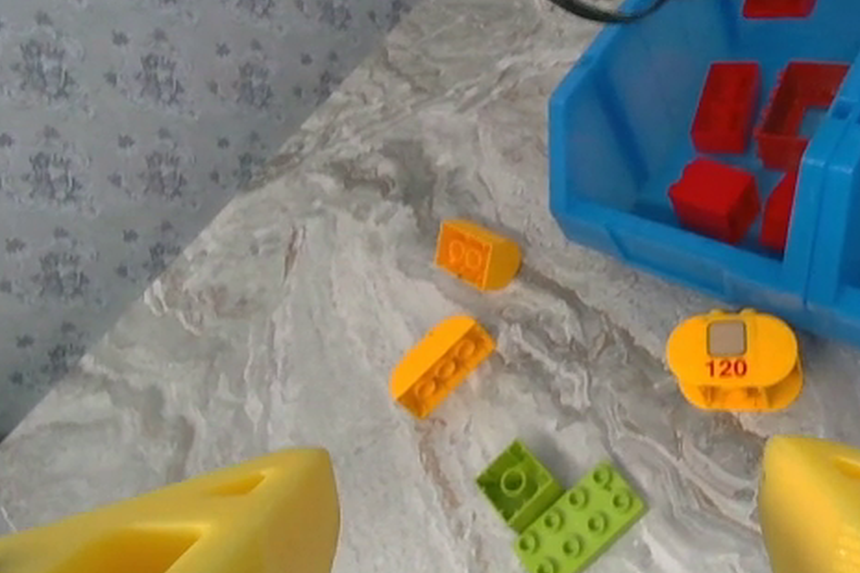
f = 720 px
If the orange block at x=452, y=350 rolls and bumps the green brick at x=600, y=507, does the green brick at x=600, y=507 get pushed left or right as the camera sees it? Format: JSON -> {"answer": "right"}
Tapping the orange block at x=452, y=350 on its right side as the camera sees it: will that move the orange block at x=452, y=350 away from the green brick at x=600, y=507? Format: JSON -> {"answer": "yes"}
